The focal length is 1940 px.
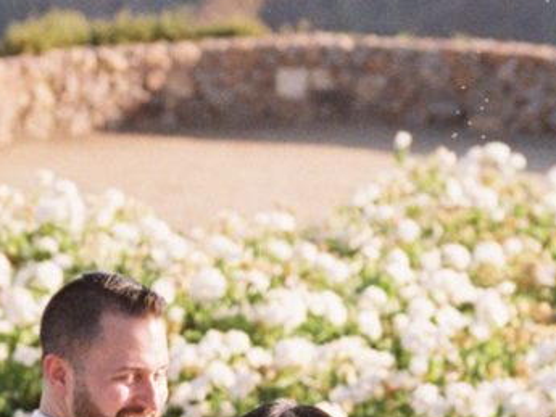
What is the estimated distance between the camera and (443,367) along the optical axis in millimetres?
8076

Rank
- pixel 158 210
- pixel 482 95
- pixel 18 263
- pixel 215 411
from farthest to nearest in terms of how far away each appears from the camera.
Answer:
pixel 482 95, pixel 158 210, pixel 18 263, pixel 215 411

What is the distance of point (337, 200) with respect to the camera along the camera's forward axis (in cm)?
1484

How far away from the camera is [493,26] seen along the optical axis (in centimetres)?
7560

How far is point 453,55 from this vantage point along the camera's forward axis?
18.7 metres

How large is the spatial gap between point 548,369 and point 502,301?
1152mm

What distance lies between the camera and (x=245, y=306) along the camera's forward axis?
867 cm

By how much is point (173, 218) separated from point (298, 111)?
506cm

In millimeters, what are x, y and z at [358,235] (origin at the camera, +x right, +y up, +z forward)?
(436, -149, 10584)

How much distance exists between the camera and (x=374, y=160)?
16.9 m

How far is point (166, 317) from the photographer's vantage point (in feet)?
28.0

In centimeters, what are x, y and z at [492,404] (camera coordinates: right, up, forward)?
(81, -74, 741)

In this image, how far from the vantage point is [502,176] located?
1207 centimetres

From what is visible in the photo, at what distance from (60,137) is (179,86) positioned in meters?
1.38

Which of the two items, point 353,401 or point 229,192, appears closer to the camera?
point 353,401

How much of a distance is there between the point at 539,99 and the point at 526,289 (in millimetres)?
8777

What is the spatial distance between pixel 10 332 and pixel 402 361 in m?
1.67

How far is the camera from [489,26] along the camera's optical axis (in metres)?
75.7

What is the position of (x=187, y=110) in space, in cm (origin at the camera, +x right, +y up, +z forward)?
(-87, 94, 1859)

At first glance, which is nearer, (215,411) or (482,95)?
(215,411)

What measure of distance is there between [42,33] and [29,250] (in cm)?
905

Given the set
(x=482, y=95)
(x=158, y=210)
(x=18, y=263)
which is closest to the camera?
(x=18, y=263)

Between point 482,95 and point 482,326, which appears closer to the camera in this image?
point 482,326
